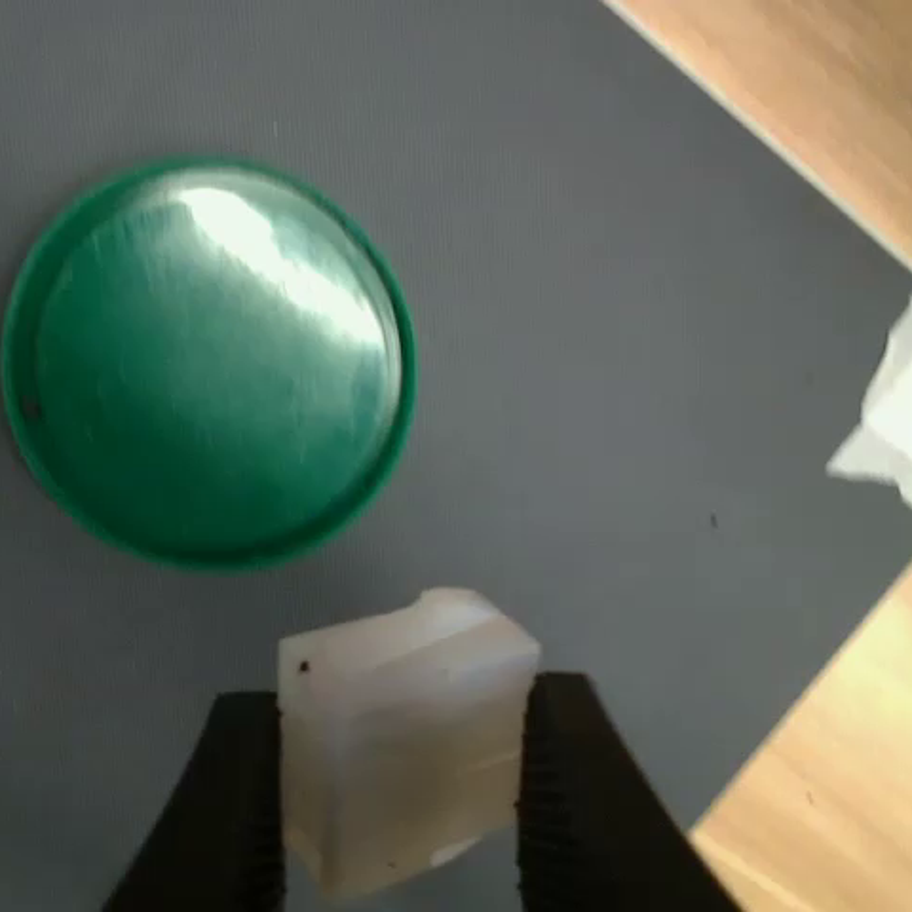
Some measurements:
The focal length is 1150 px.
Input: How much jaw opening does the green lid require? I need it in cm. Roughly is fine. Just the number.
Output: 9
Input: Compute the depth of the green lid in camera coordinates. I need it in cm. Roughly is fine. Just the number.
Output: 25
